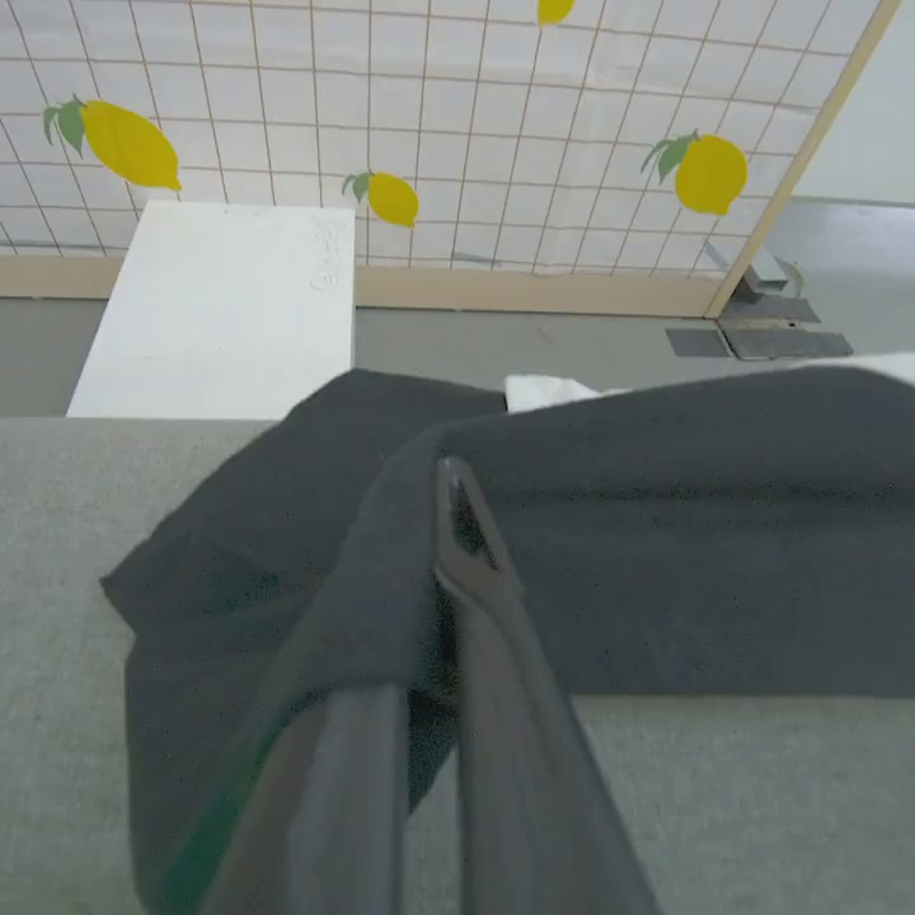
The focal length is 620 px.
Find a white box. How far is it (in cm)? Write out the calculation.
Position in the image: (217, 311)
Endpoints: (107, 305), (354, 312)
Span in pixels = sqrt((354 - 107)^2 + (312 - 305)^2) = 247 px
Actual span: about 22.4 cm
Depth = focal length * actual span / span in pixels = 620 * 22.4 / 247 = 56.2 cm
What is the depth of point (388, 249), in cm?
71.7
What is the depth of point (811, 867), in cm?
14.1
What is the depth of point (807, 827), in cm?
14.6
